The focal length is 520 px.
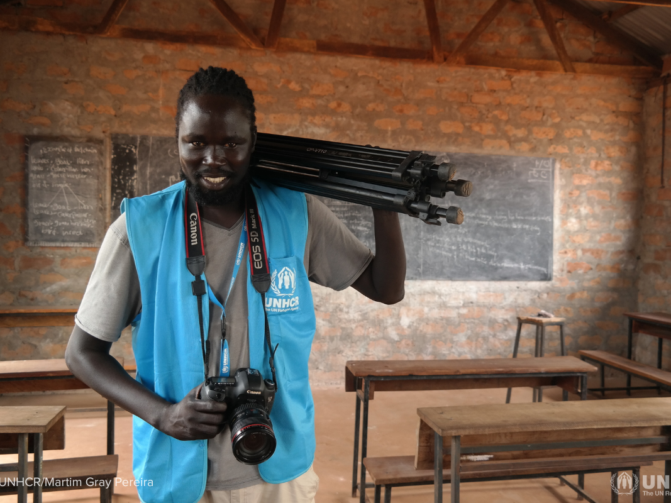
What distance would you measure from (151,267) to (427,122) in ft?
13.9

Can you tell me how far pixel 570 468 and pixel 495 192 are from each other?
3290mm

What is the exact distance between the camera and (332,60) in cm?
478

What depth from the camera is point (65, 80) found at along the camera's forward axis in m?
4.42

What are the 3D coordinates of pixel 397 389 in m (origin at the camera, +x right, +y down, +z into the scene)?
(0.35, 0.79, 2.97)

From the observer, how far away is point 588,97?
5127 mm

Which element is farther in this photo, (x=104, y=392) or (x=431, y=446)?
(x=431, y=446)

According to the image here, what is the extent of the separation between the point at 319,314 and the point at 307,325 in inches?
145

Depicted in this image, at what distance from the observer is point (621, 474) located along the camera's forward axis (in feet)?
9.59

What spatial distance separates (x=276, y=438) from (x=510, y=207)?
4396 mm

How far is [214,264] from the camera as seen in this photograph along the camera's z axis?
1130mm

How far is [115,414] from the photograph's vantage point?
4.09m

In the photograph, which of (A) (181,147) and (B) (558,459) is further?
(B) (558,459)

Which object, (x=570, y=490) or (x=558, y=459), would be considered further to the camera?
(x=570, y=490)

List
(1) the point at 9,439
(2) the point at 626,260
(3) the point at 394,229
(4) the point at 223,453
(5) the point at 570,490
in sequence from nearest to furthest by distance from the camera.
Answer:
(4) the point at 223,453 < (3) the point at 394,229 < (1) the point at 9,439 < (5) the point at 570,490 < (2) the point at 626,260

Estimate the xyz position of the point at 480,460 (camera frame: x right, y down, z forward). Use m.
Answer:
(0.57, 0.83, 2.05)

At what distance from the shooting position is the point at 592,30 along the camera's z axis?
5.15m

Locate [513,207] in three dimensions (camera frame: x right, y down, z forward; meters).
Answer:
(1.73, -0.43, 5.03)

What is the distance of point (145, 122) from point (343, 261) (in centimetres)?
380

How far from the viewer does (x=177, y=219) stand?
1122 millimetres

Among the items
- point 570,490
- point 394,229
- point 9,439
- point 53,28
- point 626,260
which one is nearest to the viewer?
point 394,229

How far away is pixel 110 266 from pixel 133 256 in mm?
52

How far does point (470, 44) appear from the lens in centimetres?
477
